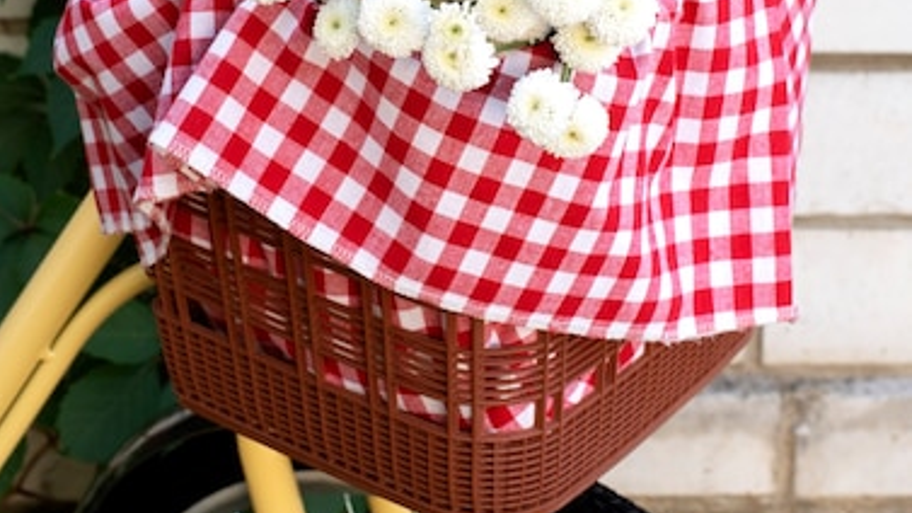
Report the depth value at the brown wicker basket seen at 407,378. 1.47 m
